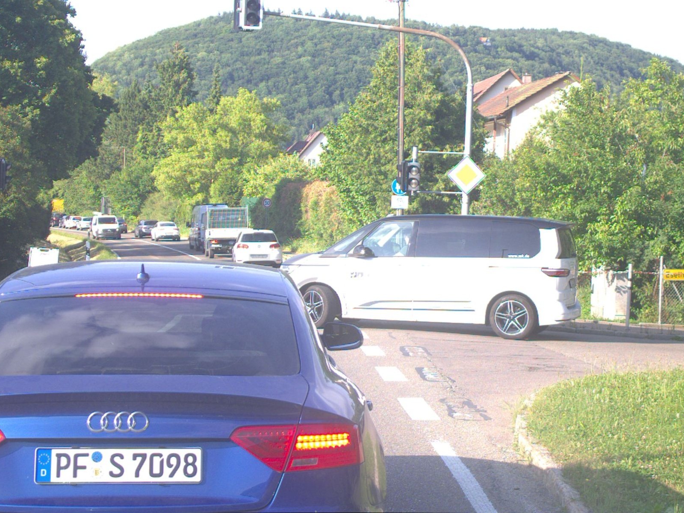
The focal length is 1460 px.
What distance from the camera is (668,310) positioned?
2755cm

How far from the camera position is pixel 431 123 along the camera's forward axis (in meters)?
52.6

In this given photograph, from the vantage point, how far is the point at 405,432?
11329 mm

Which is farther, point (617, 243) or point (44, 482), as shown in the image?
point (617, 243)

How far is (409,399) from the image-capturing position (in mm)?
13440

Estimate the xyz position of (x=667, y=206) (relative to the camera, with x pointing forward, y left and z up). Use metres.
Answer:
(27.39, -6.07, 0.93)

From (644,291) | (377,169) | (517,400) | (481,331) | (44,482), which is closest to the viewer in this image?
(44,482)

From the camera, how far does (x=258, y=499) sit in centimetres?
457

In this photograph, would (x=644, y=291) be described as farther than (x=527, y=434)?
Yes

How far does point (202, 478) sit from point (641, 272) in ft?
70.9

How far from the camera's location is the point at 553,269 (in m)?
22.3

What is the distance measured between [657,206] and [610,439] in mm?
18176

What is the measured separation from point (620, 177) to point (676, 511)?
1986 cm

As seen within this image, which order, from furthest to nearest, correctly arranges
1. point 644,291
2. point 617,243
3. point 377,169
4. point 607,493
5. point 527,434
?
point 377,169, point 617,243, point 644,291, point 527,434, point 607,493

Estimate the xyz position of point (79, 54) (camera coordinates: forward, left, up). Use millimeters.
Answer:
(71489, 12821, 9803)

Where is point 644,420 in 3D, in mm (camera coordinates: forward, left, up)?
(11338, -2332, -1260)

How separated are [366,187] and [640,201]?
29988 millimetres

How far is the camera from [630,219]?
27816mm

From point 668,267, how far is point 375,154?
1063 inches

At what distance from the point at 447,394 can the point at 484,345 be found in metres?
6.86

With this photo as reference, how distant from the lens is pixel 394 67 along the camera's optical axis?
178 feet

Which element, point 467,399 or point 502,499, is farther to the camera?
point 467,399

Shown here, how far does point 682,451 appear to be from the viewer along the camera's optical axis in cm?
980
